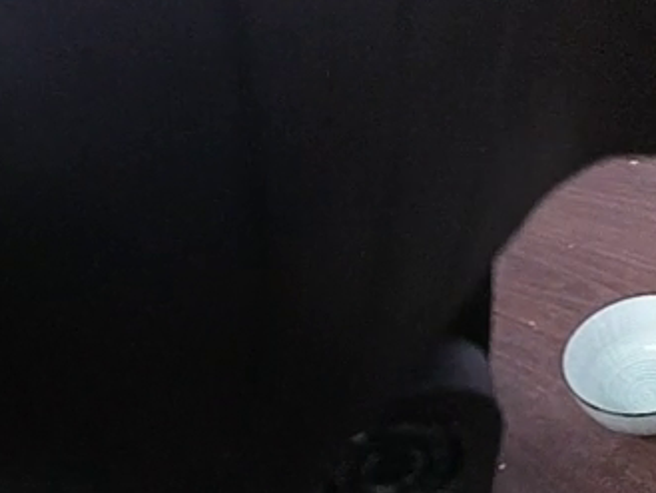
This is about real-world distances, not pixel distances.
direct distance the point at 601,318–the point at 575,476: 0.111 metres
direct distance the point at 645,166–the point at 545,246: 0.165 metres
direct distance the point at 651,414–the point at 597,246: 0.280 metres
